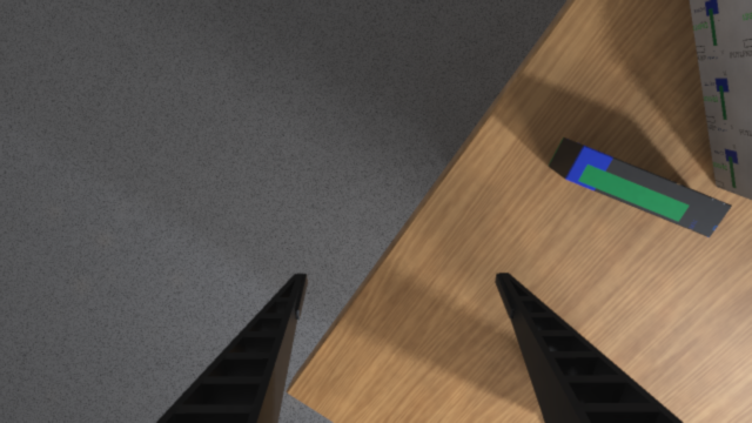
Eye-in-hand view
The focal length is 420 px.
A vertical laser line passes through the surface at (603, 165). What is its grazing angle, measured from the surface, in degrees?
90

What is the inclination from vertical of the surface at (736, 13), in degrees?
0

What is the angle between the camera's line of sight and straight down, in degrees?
19

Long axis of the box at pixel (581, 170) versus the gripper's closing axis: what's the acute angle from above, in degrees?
21

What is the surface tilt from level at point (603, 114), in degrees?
0

